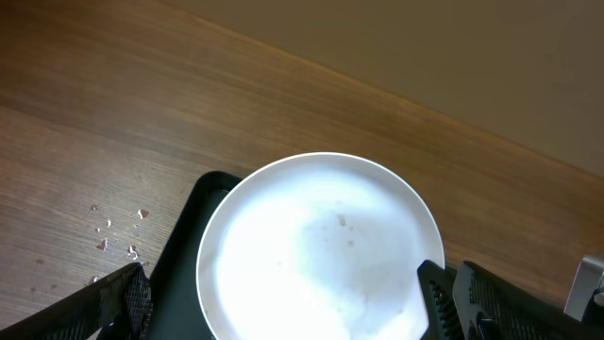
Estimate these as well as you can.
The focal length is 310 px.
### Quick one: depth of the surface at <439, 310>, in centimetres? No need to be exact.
22 centimetres.

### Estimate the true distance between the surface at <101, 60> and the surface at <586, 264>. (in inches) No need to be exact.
22 inches.

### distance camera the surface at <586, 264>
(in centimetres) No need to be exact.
15 centimetres.

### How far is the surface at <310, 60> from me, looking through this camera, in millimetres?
535 millimetres.

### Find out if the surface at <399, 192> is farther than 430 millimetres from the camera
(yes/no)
No.

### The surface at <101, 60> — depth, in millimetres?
449 millimetres.

